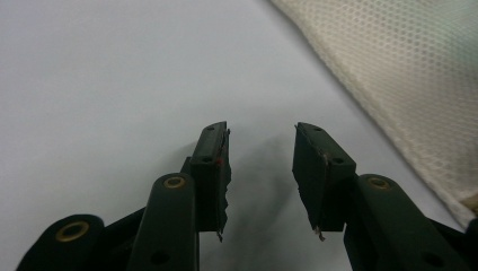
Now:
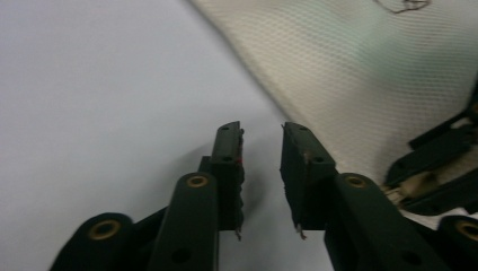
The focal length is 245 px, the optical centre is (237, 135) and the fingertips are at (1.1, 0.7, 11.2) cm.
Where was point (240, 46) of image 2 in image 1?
[312, 34]
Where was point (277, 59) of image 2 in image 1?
[354, 47]
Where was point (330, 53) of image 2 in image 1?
[415, 41]
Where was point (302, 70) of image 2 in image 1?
[382, 59]
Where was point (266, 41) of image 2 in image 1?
[342, 28]
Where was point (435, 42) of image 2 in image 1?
out of view
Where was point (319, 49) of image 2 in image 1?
[402, 36]
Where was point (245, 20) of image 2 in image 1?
[318, 6]
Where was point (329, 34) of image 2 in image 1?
[413, 20]
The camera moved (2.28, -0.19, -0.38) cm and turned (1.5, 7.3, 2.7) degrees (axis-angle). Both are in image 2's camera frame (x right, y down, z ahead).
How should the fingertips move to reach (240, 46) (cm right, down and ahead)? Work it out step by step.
Same point in image 1: (312, 34)
Lens distortion: small
Without the rotation = (312, 34) rotated by (-1.5, -7.3, -2.7) degrees = (274, 42)
Disparity in x = 274 - 240 = 34 px
Pixels from centre = 274 - 237 = 37 px
Depth = (focal length * move right - pixels from centre * move ahead) / disparity = (245 * 2.28 - 37 * (-0.38)) / 34 = (558.6 - (-14.06)) / 34 = 572.66 / 34 = 16.8 cm
Right of the camera = (x - centre x) * depth / focal length = (240 - 237) * 16.8 / 245 = 0.2 cm
Down from the camera = (y - centre y) * depth / focal length = (46 - 135) * 16.8 / 245 = -6.1 cm
Offset = (right, down, depth) - fingertips = (0.2, -6.1, 16.8) - (1.1, 0.7, 11.2) = (-0.9, -6.8, 5.6) cm
Would the fingertips close on that exact spot? no
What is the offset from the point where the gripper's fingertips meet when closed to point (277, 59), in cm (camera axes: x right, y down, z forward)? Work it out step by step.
Same point in image 1: (354, 47)
Lens distortion: small
Without the rotation = (354, 47) rotated by (-1.5, -7.3, -2.7) degrees = (313, 54)
Disparity in x = 313 - 277 = 36 px
Pixels from centre = 313 - 237 = 76 px
Depth = (focal length * move right - pixels from centre * move ahead) / disparity = (245 * 2.28 - 76 * (-0.38)) / 36 = (558.6 - (-28.88)) / 36 = 587.48 / 36 = 16.3 cm
Right of the camera = (x - centre x) * depth / focal length = (277 - 237) * 16.3 / 245 = 2.7 cm
Down from the camera = (y - centre y) * depth / focal length = (59 - 135) * 16.3 / 245 = -5.1 cm
Offset = (right, down, depth) - fingertips = (2.7, -5.1, 16.3) - (1.1, 0.7, 11.2) = (1.6, -5.8, 5.1) cm
Would the fingertips close on that exact spot? no
